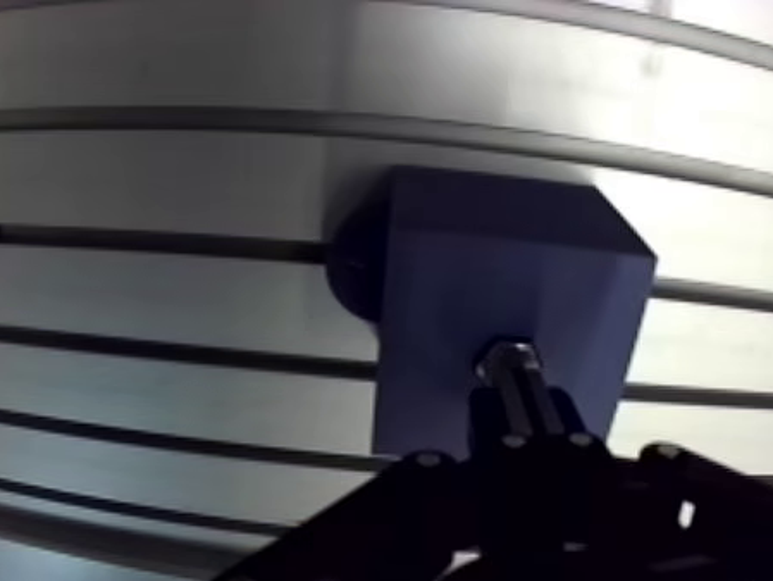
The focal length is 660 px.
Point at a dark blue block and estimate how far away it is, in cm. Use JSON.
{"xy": [522, 262], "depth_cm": 17.3}
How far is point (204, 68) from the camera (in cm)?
21.5
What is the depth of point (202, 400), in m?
0.283
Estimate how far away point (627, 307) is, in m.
0.178
